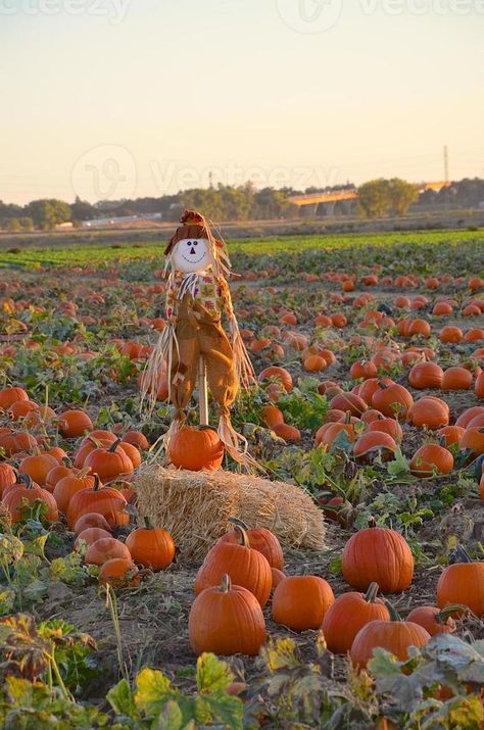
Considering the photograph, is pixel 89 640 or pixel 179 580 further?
pixel 179 580

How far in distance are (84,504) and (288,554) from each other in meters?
1.09

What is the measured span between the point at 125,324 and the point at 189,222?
8348 mm

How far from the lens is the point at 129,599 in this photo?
3.76 m

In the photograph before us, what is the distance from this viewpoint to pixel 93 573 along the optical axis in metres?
3.81

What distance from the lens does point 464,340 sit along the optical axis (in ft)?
34.6

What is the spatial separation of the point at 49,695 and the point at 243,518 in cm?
201

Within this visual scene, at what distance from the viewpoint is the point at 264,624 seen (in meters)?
3.36

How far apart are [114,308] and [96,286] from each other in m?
8.21

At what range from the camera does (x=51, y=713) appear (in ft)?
7.50

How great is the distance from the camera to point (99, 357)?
908 centimetres

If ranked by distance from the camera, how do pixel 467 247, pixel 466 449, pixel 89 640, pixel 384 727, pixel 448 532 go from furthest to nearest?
pixel 467 247, pixel 466 449, pixel 448 532, pixel 89 640, pixel 384 727

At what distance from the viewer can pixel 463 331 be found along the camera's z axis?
12094 mm

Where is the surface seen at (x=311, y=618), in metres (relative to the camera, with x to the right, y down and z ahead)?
(0.26, 0.95, 3.39)

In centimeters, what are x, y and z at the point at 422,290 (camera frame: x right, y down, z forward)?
(349, -144, 1759)

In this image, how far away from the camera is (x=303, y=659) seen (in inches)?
126

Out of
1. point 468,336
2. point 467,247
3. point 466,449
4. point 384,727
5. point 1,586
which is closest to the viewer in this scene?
point 384,727

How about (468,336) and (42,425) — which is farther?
(468,336)

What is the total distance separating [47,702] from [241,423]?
14.9 feet

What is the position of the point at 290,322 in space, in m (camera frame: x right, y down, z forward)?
(0.69, -0.61, 12.93)

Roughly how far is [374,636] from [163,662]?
79 centimetres

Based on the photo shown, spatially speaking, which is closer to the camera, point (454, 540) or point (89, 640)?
point (89, 640)

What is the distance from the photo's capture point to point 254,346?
10.0 meters
